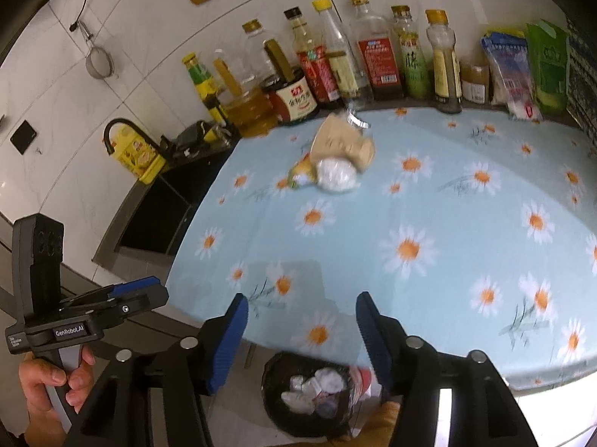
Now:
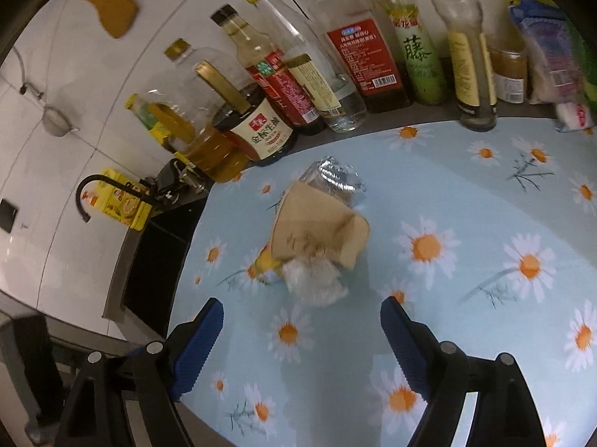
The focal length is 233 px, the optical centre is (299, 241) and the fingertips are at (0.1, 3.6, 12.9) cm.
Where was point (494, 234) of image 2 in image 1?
[456, 161]
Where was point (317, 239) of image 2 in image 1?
[346, 142]
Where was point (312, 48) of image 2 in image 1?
[347, 49]
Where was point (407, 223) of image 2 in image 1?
[399, 153]
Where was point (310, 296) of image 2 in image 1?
[337, 180]
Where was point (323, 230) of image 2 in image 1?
[350, 138]
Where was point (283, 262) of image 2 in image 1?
[320, 159]
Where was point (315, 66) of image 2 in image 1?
[348, 59]
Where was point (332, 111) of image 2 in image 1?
[351, 92]
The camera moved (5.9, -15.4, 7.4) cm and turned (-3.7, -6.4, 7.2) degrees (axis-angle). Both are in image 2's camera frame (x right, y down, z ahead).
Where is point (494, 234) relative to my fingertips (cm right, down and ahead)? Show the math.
Same point in image 1: (456, 161)
Lens distortion: too large to triangulate
Depth: about 15.5 cm
Right of the camera: about 17.4 cm
Down from the camera: about -0.6 cm
From the fingertips = (right, down, depth) - fingertips = (17.4, -0.6, 15.5) - (0.1, 3.6, 12.9) = (17.3, -4.2, 2.6) cm
Between the fingers? no
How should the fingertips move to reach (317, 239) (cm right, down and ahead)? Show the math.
Same point in image 1: (346, 142)
Lens distortion: too large to triangulate
Depth: about 18.9 cm
Right of the camera = (x - centre x) * depth / focal length = (317 - 299) * 18.9 / 233 = 1.5 cm
Down from the camera = (y - centre y) * depth / focal length = (239 - 241) * 18.9 / 233 = -0.2 cm
From the fingertips = (right, down, depth) - fingertips = (1.5, -0.2, 18.9) - (0.1, 3.6, 12.9) = (1.4, -3.8, 6.0) cm
Between the fingers? no
